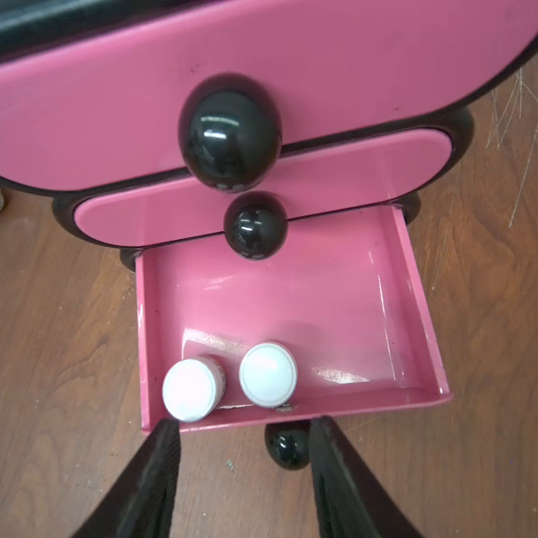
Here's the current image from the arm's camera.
tool tip to the paint cans, distance please
Answer in a sentence.
Measured from the fingertips, the paint cans are 3.4 inches away.
tool tip to the open drawer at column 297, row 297, distance please
Answer in a sentence.
Measured from the fingertips, the open drawer is 4.7 inches away.
